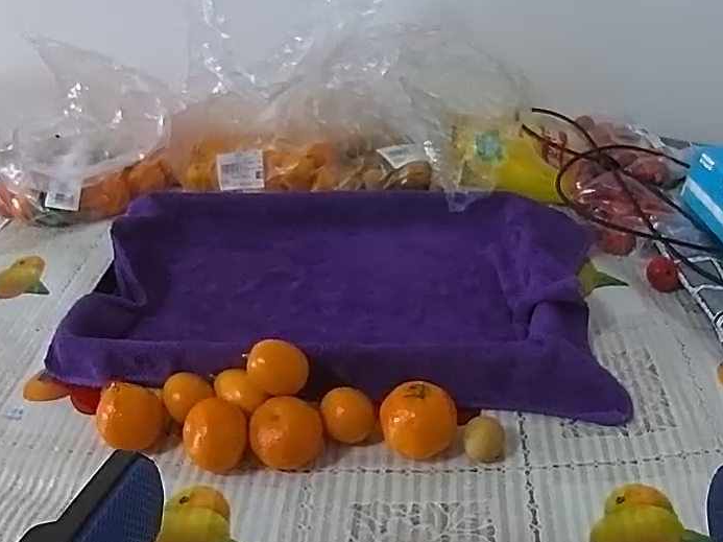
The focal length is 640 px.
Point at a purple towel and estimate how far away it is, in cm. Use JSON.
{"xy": [391, 286], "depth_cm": 49.0}
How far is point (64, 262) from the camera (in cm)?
52.0
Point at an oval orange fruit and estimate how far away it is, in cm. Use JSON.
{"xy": [287, 432], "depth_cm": 33.6}
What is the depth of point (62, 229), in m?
0.569
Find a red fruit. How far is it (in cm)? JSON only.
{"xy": [664, 273], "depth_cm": 48.6}
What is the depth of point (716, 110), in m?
0.690
